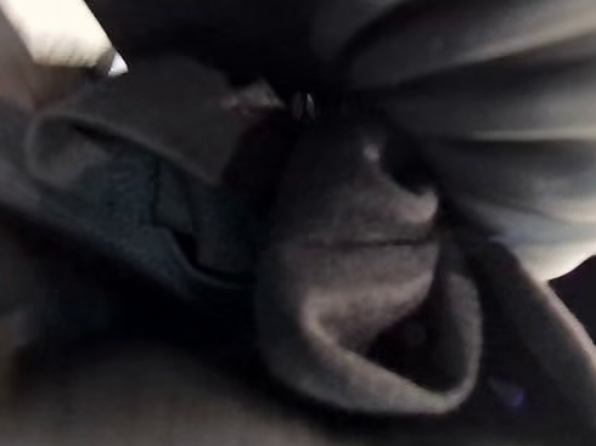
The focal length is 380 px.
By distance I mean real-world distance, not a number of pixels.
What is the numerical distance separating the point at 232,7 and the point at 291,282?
51mm

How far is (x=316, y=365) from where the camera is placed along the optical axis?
0.051 m

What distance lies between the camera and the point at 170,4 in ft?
0.260

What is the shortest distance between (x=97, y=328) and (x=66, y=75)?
3.30 inches

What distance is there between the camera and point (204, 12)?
7.7 centimetres

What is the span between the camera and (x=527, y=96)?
0.047 m

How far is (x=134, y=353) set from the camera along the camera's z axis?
5.8cm

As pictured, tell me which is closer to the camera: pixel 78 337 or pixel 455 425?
pixel 455 425

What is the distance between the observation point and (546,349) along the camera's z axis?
6.0cm

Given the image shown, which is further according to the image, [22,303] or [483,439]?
[22,303]

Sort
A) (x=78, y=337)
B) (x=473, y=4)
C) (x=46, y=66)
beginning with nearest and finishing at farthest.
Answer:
(x=473, y=4), (x=78, y=337), (x=46, y=66)

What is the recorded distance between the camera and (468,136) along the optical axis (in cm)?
5.8

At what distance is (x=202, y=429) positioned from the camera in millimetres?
48

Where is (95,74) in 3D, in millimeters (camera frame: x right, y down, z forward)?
(-65, -48, 132)

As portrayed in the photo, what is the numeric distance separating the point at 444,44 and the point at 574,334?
0.049 m

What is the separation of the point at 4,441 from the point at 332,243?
48mm

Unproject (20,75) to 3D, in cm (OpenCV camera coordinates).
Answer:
(-7.6, -4.0, 11.2)

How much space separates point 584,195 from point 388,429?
4.6cm

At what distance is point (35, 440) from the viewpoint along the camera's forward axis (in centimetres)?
4.4

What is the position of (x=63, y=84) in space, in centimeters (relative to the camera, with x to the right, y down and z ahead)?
(-6.9, -4.1, 12.0)

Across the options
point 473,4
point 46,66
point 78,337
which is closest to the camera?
point 473,4
